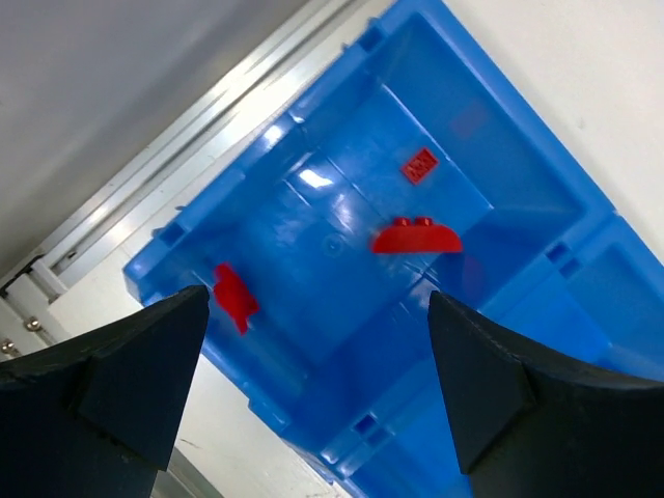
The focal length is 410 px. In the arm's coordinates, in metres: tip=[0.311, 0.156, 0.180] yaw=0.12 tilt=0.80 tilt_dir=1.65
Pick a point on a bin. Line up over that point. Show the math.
Bin: at (540, 196)
Going straight down, the gripper lands at: (316, 256)
Offset right in the image: about 0.129 m
Offset up in the image: about 0.042 m
Image right, in the arm's axes = (cos(yaw), sin(yaw)) = (cos(0.12), sin(0.12)) = (0.993, 0.120)
Image up, in the arm's axes = (-sin(yaw), cos(yaw)) = (-0.120, 0.993)
Move = offset right * image right + offset up * image up = 0.129 * (0.993, 0.120) + 0.042 * (-0.120, 0.993) = (0.123, 0.057) m
Target = tip + move = (0.311, 0.156) + (0.123, 0.057) = (0.434, 0.213) m
Distance to move = sqrt(0.123^2 + 0.057^2) = 0.136 m
Lined up before moving (within 0.02 m)? 0.136 >= 0.02, so no
